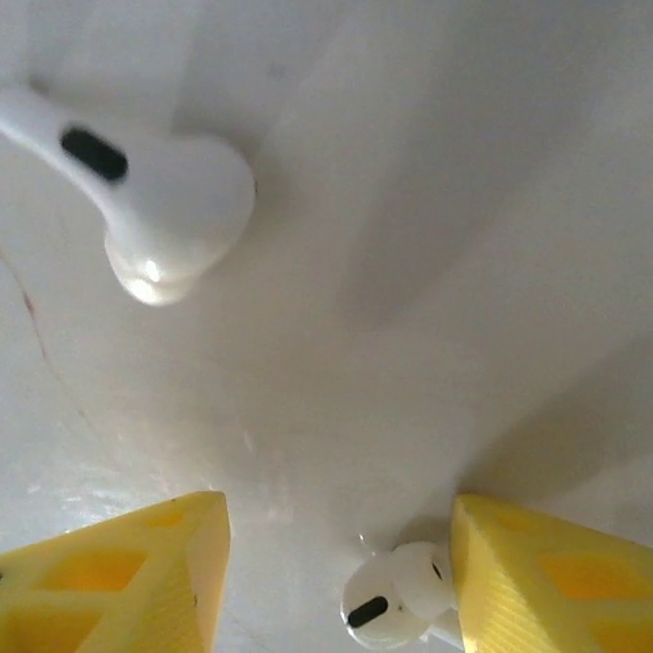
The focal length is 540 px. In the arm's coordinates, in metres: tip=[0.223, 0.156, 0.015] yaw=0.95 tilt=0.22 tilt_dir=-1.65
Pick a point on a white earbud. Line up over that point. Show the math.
White earbud: at (396, 607)
Where the gripper would land: (344, 497)
Offset right in the picture ≈ 0.011 m
Offset up in the picture ≈ -0.010 m
Picture right, in the arm's axes = (cos(yaw), sin(yaw)) = (cos(0.95), sin(0.95)) = (0.582, 0.813)
Picture up, in the arm's axes = (-sin(yaw), cos(yaw)) = (-0.813, 0.582)
Move = offset right · picture right + offset up · picture up = 0.011 · (0.582, 0.813) + (-0.010) · (-0.813, 0.582) = (0.015, 0.003) m
Goal = tip + move = (0.223, 0.156) + (0.015, 0.003) = (0.238, 0.159) m
Length of the move = √(0.015² + 0.003²) = 0.015 m
Lined up before the move (within 0.02 m)? 0.015 < 0.02, so yes
